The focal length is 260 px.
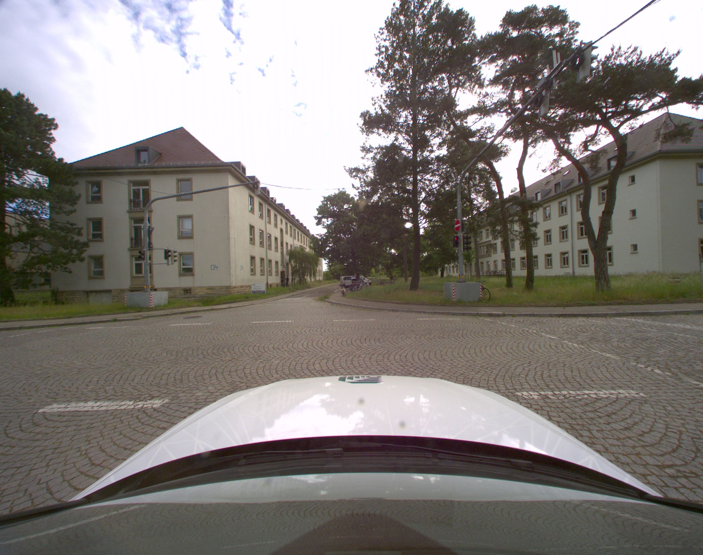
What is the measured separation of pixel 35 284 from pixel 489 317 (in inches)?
1191

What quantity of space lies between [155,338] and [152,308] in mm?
9582

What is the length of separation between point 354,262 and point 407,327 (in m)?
25.0

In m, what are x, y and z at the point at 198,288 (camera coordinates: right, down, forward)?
(-14.72, 1.15, 24.44)

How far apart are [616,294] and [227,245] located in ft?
88.8

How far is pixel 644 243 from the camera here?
1016 inches

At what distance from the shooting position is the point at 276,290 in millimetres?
28356

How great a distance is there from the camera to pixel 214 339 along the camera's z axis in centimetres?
677

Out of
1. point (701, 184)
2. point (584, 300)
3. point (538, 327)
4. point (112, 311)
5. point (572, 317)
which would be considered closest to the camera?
point (538, 327)

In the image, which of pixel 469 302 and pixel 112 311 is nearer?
pixel 469 302

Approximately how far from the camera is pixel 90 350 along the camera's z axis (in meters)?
6.02

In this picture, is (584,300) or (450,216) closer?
(584,300)

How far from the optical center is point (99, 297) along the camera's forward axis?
24.8 meters

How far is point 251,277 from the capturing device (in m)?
29.3

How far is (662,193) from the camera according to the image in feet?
79.7

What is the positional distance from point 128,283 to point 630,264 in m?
49.6

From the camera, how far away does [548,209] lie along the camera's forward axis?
1522 inches

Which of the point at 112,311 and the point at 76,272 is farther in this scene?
the point at 76,272

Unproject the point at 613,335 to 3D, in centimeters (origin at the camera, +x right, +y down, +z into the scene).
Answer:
(580, 134, 593)

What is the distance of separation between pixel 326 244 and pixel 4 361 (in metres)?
29.6

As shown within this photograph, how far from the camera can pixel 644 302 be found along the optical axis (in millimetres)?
10978

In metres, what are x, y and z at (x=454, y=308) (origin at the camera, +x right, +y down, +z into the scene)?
(4.40, 1.43, 11.74)

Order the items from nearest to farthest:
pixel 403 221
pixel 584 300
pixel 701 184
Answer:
pixel 584 300 → pixel 403 221 → pixel 701 184
